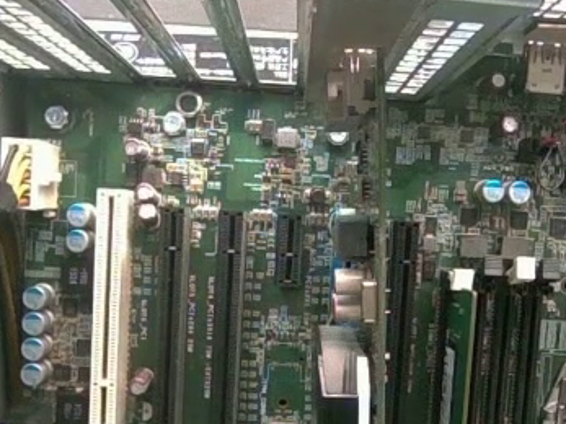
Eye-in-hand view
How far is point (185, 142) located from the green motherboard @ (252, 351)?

The distance is about 7.9 cm.

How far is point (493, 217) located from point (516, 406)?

The distance is about 7.0 cm.

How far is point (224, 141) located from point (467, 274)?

The distance is about 9.7 cm.

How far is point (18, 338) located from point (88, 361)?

The distance is about 2.6 cm.

